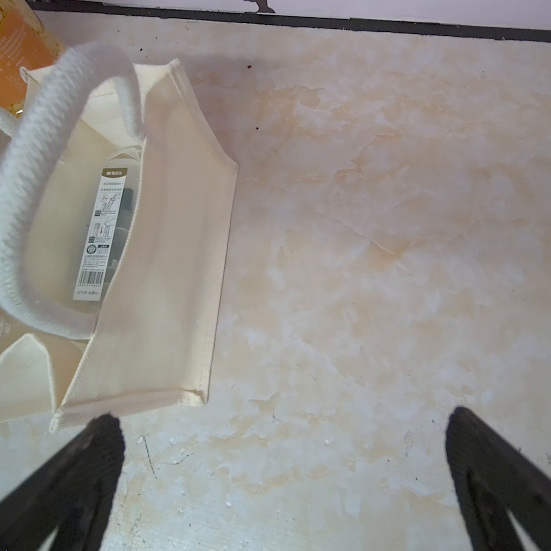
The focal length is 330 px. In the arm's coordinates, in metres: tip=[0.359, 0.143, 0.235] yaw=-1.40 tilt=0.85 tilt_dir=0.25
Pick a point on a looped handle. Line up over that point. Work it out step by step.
Looped handle: pixel (95, 62)
Where the gripper would land: (308, 404)
Gap right in the picture ~ -0.065 m
Gap up in the picture ~ 0.108 m
Picture right, in the arm's axes = (cos(yaw), sin(yaw)) = (cos(-1.40), sin(-1.40)) = (0.170, -0.985)
Picture up, in the arm's axes = (-sin(yaw), cos(yaw)) = (0.985, 0.170)
Move = gap right * picture right + gap up * picture up = -0.065 * (0.170, -0.985) + 0.108 * (0.985, 0.170) = (0.095, 0.082) m
Target = tip + move = (0.359, 0.143) + (0.095, 0.082) = (0.454, 0.225) m
Length of the move = sqrt(0.095**2 + 0.082**2) = 0.125 m
Lined up before moving (within 0.02 m)? 0.125 >= 0.02, so no
